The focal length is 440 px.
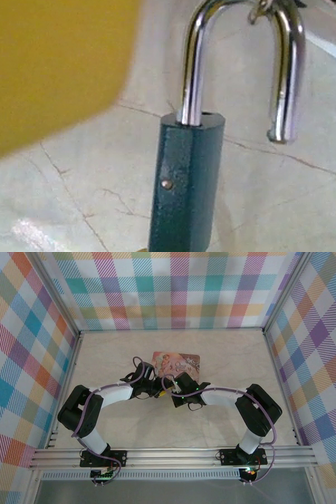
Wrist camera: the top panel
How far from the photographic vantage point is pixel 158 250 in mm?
81

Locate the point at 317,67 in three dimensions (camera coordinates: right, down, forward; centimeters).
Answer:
(3.8, -1.5, 11.2)

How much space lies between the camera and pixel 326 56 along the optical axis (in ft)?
0.367

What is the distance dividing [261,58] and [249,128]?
1.9 cm

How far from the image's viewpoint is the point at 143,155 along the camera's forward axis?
12.4cm

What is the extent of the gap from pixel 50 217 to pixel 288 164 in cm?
7.0

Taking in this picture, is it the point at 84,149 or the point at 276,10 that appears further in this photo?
the point at 84,149

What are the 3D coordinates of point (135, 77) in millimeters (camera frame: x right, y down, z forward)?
(-9, -14, 125)

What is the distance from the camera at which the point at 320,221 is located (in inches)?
4.41

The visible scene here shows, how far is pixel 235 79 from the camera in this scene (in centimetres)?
11.8

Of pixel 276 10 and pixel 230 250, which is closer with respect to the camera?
pixel 276 10

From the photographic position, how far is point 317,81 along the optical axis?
11.2cm

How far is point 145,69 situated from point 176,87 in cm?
1.0

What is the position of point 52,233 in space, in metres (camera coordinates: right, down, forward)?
(-0.034, 0.032, 0.131)

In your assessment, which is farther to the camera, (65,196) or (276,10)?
(65,196)

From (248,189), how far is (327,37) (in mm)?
44

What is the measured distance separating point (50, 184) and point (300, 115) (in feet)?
0.244

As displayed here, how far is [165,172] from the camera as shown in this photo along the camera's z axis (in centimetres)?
7.9

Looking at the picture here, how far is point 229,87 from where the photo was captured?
0.387 ft

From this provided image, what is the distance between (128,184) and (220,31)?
0.163 ft

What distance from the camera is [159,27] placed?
0.403 ft
